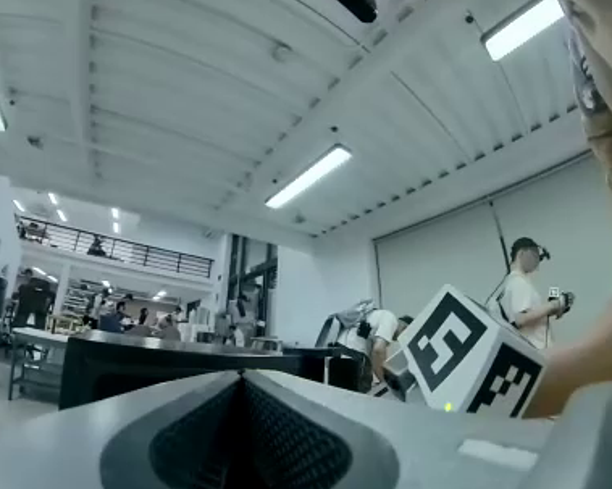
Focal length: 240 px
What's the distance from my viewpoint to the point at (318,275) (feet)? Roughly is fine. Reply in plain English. The point at (318,275) has a depth from the camera of 15 ft.
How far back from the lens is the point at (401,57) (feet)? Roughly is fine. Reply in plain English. The point at (401,57) lies at roughly 5 ft from the camera.
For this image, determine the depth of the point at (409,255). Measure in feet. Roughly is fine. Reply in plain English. The photo places the point at (409,255) at a depth of 12 ft.
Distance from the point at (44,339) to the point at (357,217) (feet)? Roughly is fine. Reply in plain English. The Euclidean distance from the point at (357,217) to the point at (44,339) measures 14 ft.
